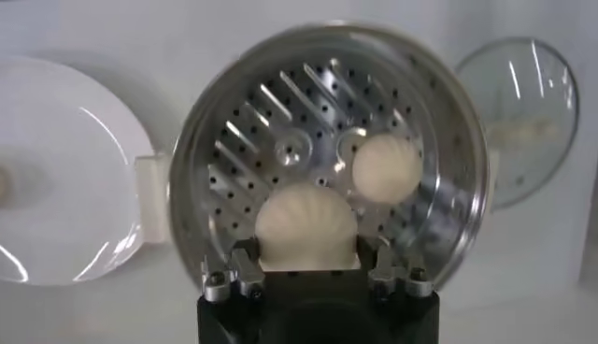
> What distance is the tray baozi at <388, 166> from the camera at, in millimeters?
311
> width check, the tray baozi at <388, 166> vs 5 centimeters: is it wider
yes
